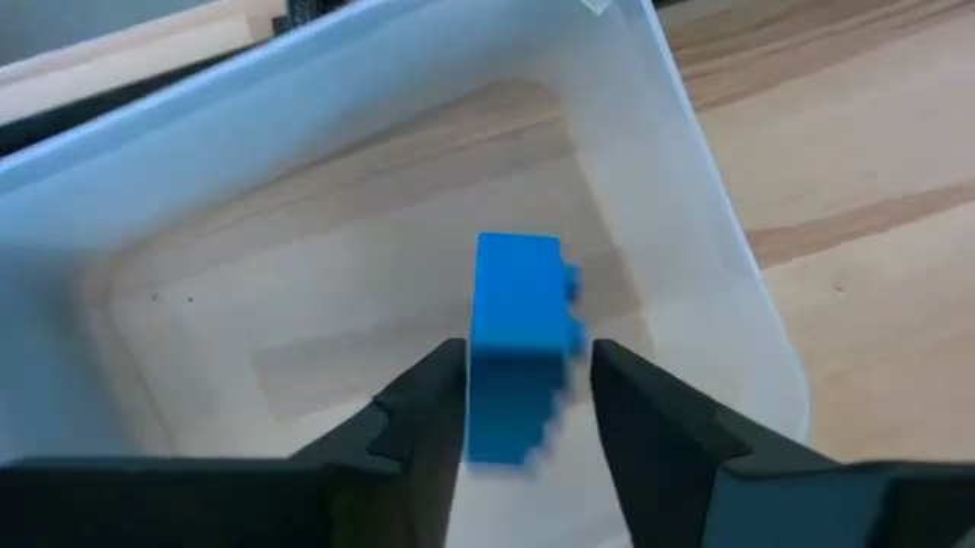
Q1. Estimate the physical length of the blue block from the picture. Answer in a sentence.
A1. From one end to the other, the blue block is roughly 5.4cm.

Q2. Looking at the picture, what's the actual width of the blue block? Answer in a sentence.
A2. The width of the blue block is 2.1cm.

